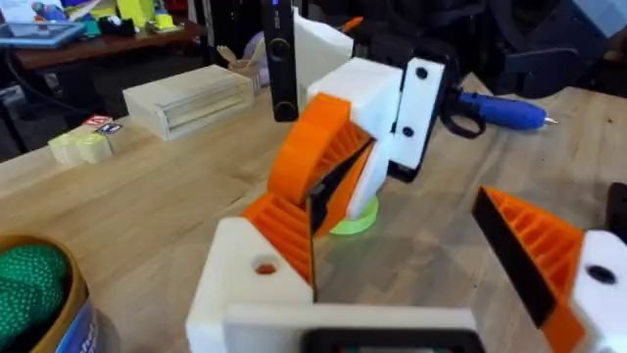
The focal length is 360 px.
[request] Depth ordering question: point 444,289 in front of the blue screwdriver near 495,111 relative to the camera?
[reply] Yes.
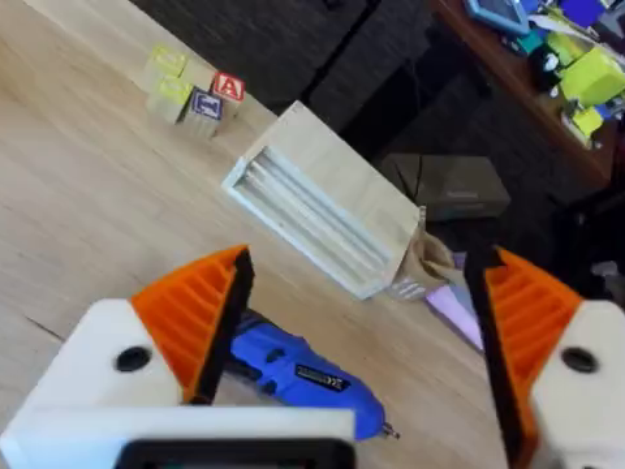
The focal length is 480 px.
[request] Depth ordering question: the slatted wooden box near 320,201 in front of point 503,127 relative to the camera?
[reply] Yes.
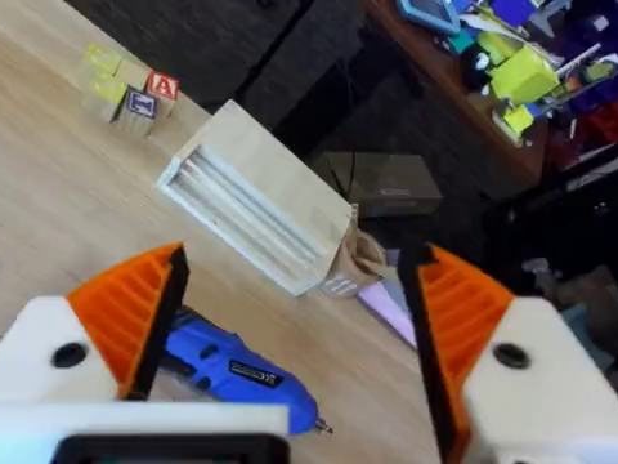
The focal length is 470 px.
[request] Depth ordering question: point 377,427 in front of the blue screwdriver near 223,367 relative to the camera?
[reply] No.
